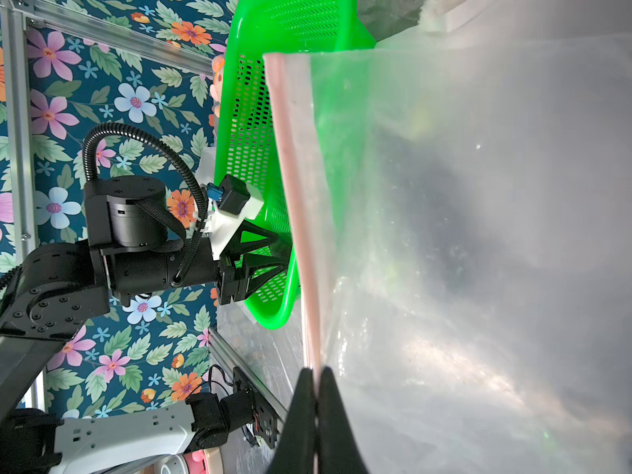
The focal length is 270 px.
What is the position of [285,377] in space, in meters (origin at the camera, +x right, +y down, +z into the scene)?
(-0.057, 0.242, 0.497)

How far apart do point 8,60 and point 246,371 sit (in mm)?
773

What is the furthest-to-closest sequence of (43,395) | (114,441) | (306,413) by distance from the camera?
(43,395)
(114,441)
(306,413)

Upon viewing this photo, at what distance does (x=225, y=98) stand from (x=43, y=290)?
0.329m

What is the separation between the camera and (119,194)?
24.3 cm

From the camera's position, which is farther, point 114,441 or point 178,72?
point 178,72

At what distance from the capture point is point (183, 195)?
769 mm

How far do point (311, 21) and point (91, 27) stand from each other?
571 mm

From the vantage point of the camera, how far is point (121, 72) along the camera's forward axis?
634 millimetres

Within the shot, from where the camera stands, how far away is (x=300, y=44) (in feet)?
1.309

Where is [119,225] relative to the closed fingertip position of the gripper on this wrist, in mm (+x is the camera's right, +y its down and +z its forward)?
(-187, -59, 153)

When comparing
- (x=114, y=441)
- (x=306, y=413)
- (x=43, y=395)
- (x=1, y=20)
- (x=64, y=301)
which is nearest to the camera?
(x=306, y=413)

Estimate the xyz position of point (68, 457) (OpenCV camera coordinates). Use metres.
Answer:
(-0.338, 0.278, 0.360)

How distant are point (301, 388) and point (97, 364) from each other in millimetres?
866

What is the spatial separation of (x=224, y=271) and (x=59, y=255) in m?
0.152

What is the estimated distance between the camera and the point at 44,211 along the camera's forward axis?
58.7cm

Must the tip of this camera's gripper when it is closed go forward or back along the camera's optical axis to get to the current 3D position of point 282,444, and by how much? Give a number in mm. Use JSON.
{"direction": "back", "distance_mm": 31}

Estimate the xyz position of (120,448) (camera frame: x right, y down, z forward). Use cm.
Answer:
(-29.8, 30.0, 40.3)

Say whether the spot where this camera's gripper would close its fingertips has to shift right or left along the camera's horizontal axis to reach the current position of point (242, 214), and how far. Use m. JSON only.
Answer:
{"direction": "left", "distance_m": 0.079}

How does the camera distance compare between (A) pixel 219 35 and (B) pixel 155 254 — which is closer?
(B) pixel 155 254

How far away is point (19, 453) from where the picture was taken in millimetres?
330

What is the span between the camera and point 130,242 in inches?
10.12

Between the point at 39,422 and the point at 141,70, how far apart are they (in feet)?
2.299

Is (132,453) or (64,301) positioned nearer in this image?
(64,301)

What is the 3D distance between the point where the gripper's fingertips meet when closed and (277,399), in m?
0.501

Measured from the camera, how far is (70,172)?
60.6 cm

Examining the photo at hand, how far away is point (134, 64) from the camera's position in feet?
2.120
